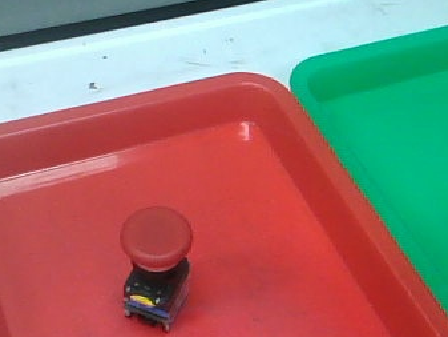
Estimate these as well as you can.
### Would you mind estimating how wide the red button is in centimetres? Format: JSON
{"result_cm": 3.7}

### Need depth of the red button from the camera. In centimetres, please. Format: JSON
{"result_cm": 34.2}

